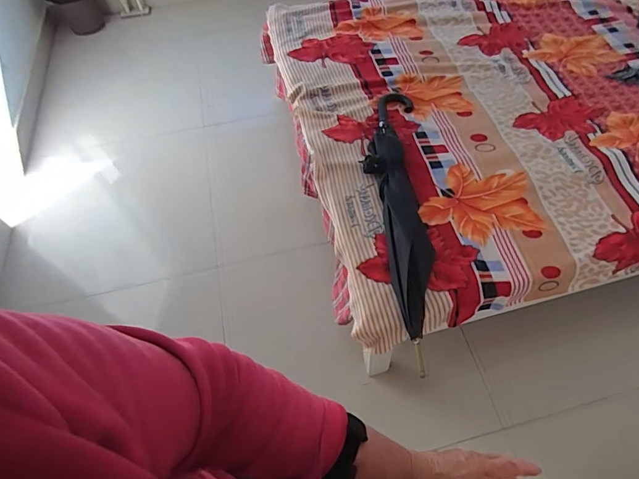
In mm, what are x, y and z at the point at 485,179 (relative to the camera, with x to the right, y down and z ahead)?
(464, -166, 1144)

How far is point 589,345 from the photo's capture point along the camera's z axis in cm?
142.1

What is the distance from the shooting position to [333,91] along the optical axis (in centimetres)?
136.5

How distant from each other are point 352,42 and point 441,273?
0.88m

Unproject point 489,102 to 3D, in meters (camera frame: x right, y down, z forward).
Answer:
(0.551, -0.445, 1.327)

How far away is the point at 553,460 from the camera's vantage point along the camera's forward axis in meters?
1.20

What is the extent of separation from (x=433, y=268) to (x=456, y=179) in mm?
284

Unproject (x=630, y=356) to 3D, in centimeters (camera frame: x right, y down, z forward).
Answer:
(103.6, 39.0, 132.7)

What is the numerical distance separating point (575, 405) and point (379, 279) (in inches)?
31.16

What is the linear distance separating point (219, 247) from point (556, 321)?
4.407 ft

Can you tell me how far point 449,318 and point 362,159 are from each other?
51.1 centimetres

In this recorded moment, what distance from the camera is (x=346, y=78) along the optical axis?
1407 millimetres

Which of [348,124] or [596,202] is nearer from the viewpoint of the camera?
[596,202]

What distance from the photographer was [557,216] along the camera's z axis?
107.9 cm

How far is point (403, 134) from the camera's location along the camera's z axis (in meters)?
1.27

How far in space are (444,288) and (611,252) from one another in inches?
17.44

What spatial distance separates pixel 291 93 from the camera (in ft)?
4.61

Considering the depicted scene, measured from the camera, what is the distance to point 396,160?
1164mm

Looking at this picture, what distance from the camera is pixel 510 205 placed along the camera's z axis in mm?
1108

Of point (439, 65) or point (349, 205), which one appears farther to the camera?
point (439, 65)

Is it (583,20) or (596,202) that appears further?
(583,20)

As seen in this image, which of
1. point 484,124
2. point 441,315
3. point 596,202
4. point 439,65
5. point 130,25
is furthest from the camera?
point 130,25

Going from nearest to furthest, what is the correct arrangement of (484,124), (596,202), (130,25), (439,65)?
(596,202) < (484,124) < (439,65) < (130,25)
